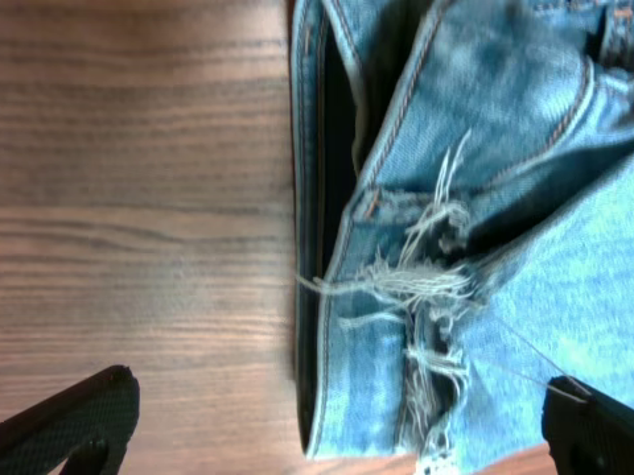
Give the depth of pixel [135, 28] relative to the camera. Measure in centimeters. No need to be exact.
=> Along the camera's viewing axis, pixel [135, 28] is 13 centimeters out.
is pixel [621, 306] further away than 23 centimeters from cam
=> No.
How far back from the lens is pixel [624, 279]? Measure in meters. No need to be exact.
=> From the lens, pixel [624, 279] is about 0.15 meters away.
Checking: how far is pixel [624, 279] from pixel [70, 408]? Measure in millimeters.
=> The distance from pixel [624, 279] to pixel [70, 408] is 172 millimeters.
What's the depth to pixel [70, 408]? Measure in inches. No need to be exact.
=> The camera is separated from pixel [70, 408] by 3 inches.
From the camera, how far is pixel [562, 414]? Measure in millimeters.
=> Pixel [562, 414] has a depth from the camera of 85 millimeters.
